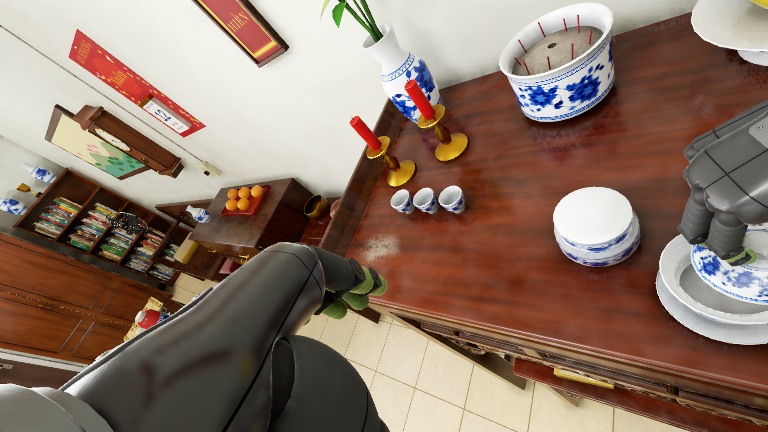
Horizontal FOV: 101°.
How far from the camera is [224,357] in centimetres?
7.3

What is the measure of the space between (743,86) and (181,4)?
1327 millimetres

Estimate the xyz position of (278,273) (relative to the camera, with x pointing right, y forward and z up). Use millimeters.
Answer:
(-36, 110, -20)

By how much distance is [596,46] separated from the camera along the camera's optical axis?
473 millimetres

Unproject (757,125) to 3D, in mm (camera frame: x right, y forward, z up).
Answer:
(245, 210, 59)

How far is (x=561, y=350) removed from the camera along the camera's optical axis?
1.614ft

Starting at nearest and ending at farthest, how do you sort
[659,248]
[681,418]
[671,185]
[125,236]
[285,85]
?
[659,248]
[671,185]
[681,418]
[285,85]
[125,236]

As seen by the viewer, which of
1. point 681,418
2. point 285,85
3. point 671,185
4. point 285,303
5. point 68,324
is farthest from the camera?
point 68,324

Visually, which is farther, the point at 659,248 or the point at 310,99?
the point at 310,99

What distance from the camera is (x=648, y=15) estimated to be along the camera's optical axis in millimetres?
602

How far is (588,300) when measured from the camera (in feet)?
1.369

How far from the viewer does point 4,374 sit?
11.671ft

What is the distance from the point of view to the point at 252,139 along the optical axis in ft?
5.217

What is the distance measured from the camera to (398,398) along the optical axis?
1.813 meters

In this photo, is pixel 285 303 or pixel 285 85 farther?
pixel 285 85

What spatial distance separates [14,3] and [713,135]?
2.159 metres

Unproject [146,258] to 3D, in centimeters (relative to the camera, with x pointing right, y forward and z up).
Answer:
(-325.1, 436.6, -58.2)

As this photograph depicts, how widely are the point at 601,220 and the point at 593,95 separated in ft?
0.862

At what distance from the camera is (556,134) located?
584 millimetres

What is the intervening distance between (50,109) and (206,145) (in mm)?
1410

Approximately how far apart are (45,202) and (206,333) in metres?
5.486

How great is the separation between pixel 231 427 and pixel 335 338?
2424mm

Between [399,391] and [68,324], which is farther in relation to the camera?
[68,324]
